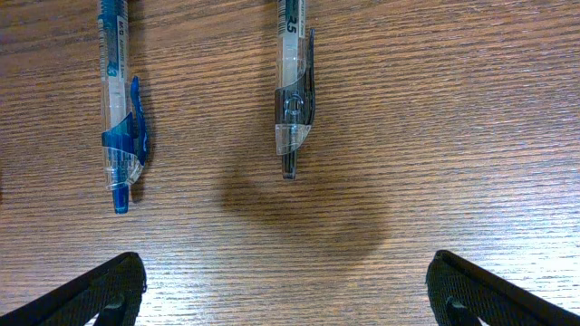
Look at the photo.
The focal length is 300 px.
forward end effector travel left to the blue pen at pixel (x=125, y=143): 3.7 centimetres
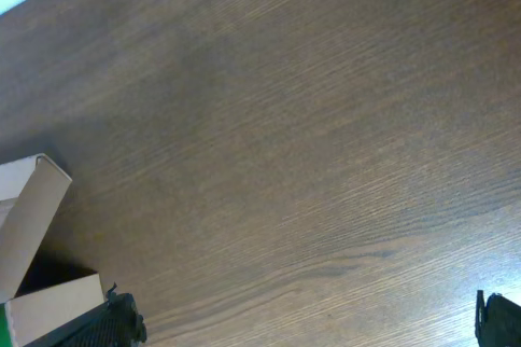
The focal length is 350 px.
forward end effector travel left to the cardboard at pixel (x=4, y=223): 17.7 centimetres
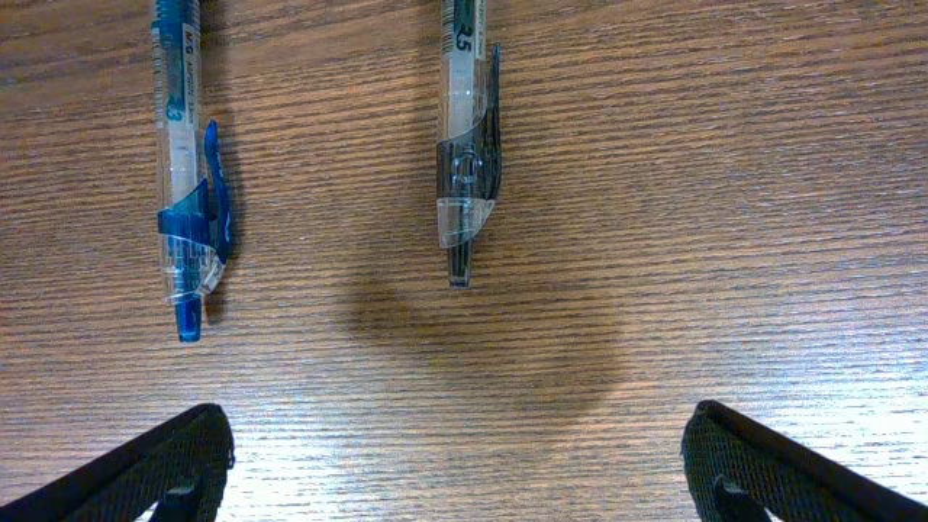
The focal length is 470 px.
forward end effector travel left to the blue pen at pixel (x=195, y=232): 3.5 centimetres
